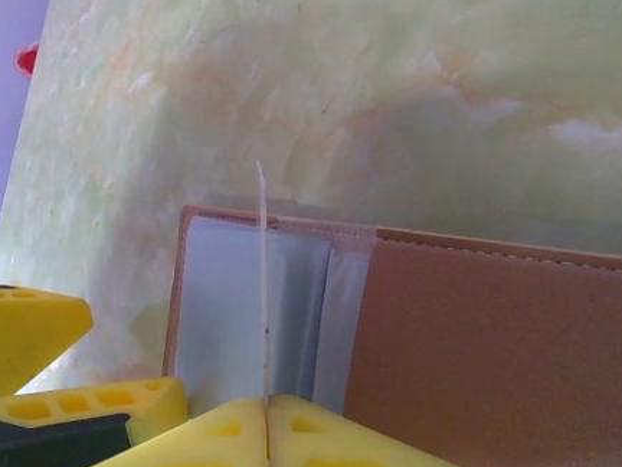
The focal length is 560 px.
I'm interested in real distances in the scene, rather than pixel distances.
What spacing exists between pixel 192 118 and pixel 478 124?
0.454 ft

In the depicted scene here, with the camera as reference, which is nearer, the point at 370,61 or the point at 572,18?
the point at 572,18

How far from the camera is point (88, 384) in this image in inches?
10.79

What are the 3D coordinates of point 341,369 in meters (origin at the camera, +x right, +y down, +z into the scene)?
(0.007, 0.033, 0.139)

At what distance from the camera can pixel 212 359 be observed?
0.575ft

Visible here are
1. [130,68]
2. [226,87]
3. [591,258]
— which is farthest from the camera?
[130,68]

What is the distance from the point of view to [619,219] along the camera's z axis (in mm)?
100

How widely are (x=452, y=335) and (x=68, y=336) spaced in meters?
0.19

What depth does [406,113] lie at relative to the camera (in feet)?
0.46

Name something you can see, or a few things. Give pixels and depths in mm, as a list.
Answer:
- tan cover [511, 356]: 109 mm

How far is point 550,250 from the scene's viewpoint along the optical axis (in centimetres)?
10.7

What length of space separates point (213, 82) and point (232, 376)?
0.12 meters

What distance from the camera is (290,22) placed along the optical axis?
7.31 inches

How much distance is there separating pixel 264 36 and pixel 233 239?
0.251 feet

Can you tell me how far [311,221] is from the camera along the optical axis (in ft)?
0.52

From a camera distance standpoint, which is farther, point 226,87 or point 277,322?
point 226,87

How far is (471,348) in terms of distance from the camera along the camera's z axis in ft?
0.38

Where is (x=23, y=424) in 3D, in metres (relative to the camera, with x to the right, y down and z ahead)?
(-0.070, 0.047, 0.132)
